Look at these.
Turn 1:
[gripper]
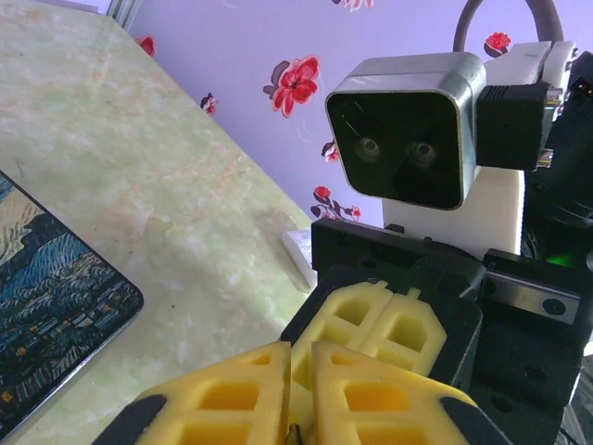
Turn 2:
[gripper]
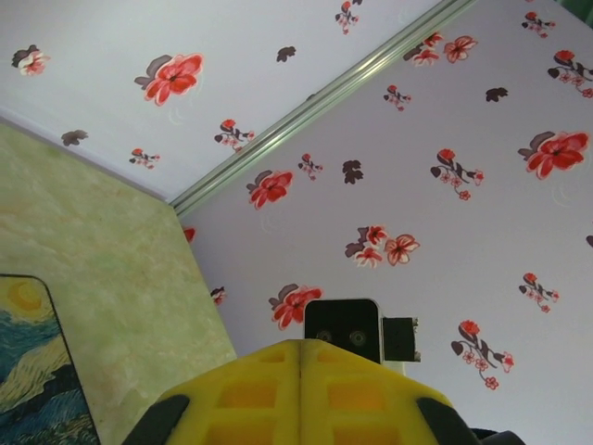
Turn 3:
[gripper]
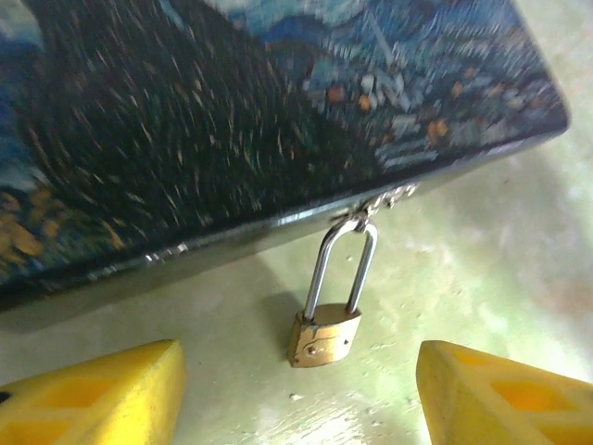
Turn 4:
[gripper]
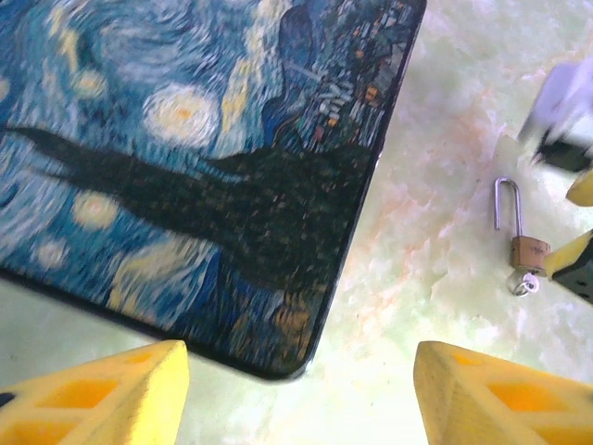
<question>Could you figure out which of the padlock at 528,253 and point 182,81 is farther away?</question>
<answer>The padlock at 528,253.</answer>
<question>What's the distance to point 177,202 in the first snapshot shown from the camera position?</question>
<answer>47.0 cm.</answer>
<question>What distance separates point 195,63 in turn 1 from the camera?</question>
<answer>71.8 cm.</answer>
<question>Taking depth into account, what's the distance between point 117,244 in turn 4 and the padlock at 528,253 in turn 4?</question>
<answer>28.8 cm.</answer>
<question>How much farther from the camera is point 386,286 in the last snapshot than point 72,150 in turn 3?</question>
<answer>18.2 cm.</answer>
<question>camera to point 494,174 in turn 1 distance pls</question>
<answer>11.9 cm.</answer>
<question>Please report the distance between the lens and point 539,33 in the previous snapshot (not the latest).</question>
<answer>38.1 cm.</answer>
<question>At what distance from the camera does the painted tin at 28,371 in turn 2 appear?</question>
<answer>25.5 cm.</answer>
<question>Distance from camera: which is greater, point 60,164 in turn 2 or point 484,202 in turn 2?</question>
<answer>Point 484,202 in turn 2.</answer>
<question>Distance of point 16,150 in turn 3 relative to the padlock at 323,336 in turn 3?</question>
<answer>12.4 cm.</answer>
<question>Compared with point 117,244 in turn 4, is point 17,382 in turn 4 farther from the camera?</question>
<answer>Yes.</answer>
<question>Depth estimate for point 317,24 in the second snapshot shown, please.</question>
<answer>68.7 cm.</answer>
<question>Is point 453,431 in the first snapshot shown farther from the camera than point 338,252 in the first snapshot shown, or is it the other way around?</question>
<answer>Point 338,252 in the first snapshot shown.</answer>
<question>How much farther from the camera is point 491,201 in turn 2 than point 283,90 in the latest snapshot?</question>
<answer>52.0 cm.</answer>
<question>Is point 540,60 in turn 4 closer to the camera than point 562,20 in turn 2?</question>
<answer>Yes.</answer>
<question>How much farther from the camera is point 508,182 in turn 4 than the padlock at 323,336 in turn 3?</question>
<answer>15.9 cm.</answer>
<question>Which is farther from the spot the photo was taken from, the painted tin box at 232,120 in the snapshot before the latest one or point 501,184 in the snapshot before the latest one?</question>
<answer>Point 501,184 in the snapshot before the latest one.</answer>
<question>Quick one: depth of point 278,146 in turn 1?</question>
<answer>71.3 cm.</answer>
